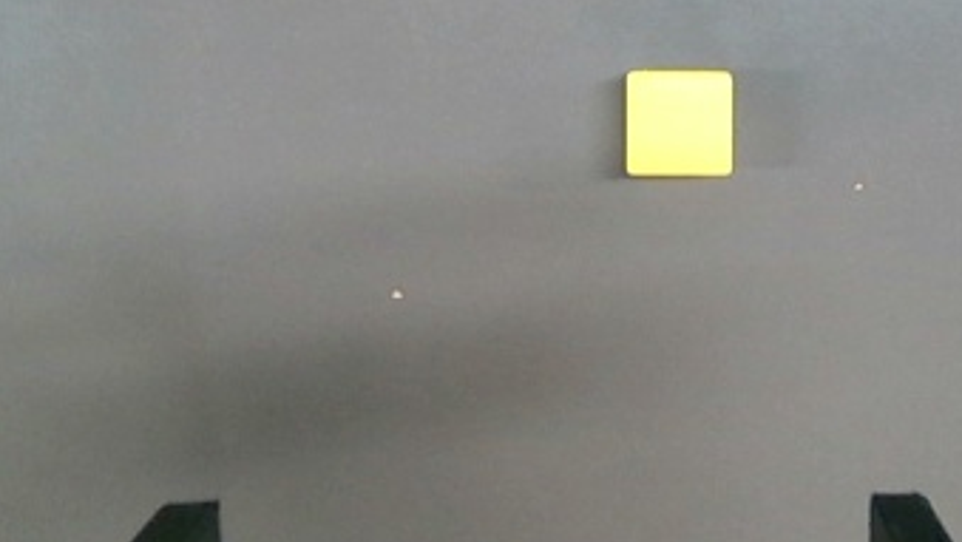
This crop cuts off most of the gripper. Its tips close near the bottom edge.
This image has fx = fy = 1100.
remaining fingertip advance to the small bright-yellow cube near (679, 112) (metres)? around 0.361 metres
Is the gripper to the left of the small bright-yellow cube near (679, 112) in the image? yes
